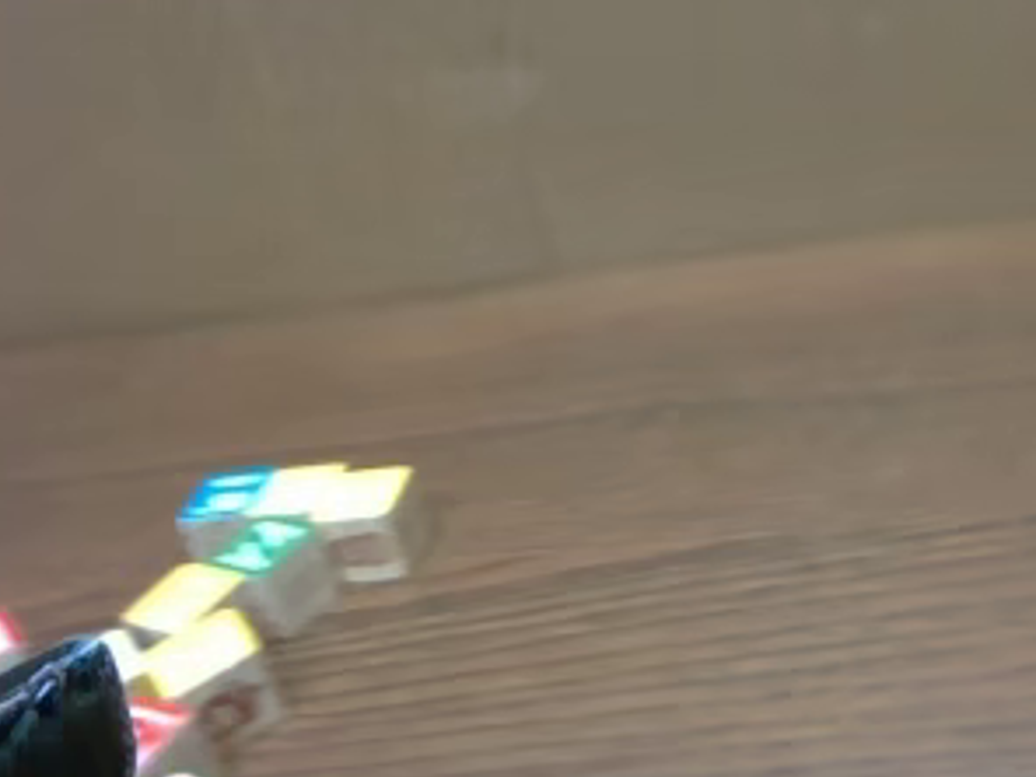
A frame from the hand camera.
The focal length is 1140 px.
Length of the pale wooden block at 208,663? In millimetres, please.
38 mm
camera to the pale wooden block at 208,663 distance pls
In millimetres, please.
359 mm
